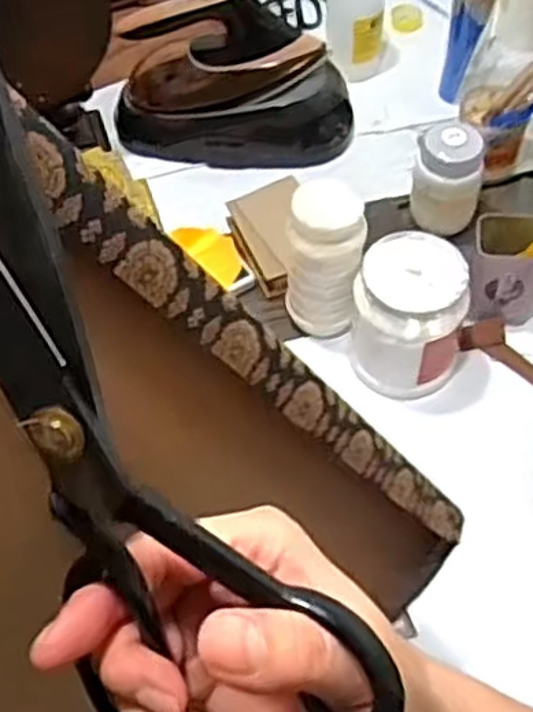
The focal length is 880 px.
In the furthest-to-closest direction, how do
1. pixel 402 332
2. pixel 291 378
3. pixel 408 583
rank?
pixel 402 332, pixel 408 583, pixel 291 378

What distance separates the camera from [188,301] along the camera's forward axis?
0.290 m

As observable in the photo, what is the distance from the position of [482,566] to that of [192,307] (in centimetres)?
59.6

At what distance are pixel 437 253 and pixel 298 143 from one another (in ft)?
1.009

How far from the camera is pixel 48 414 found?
22.9cm

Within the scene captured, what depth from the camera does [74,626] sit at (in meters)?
0.255

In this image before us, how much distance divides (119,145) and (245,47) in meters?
0.214

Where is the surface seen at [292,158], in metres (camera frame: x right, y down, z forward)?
(0.033, -0.250, 1.097)

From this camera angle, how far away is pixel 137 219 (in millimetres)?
266

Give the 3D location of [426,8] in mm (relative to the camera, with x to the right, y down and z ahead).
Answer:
(242, -524, 1301)

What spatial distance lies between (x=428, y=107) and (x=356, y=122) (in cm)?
9.7

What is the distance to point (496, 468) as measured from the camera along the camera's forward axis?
33.83 inches

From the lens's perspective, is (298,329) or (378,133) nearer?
(298,329)

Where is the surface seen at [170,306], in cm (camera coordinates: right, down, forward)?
(-3.1, -1.6, 28.5)

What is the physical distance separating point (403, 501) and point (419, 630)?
14.37 inches

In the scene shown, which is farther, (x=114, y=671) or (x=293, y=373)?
(x=293, y=373)

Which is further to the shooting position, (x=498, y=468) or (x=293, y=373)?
(x=498, y=468)

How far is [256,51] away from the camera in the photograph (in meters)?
1.042

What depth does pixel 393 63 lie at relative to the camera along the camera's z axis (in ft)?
3.974

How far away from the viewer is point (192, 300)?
0.292 m

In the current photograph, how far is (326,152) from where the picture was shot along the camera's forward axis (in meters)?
1.097

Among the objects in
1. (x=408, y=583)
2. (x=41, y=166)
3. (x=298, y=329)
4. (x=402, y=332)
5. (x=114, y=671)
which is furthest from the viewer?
(x=298, y=329)

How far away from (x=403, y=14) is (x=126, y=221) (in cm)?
117.1
